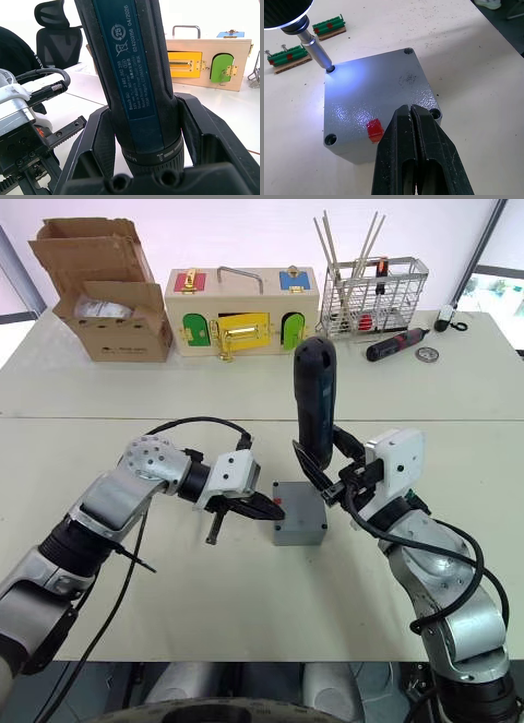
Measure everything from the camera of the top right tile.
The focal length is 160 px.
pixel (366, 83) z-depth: 12.2 cm
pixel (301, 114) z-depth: 17.3 cm
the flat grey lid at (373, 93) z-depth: 11.6 cm
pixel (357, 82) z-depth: 12.3 cm
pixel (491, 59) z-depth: 19.7 cm
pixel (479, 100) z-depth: 16.6 cm
